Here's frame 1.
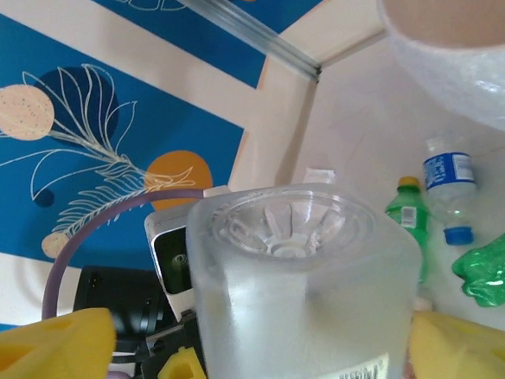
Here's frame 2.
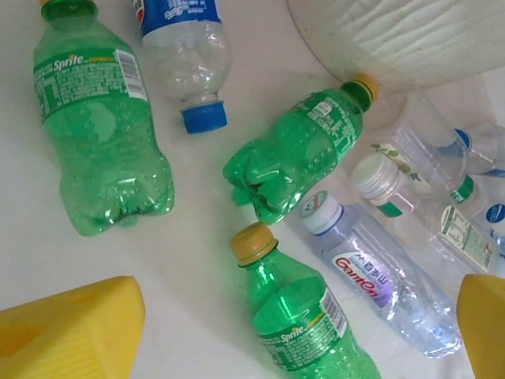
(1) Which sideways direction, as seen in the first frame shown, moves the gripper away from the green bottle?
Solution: left
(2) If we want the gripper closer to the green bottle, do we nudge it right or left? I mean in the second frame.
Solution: left
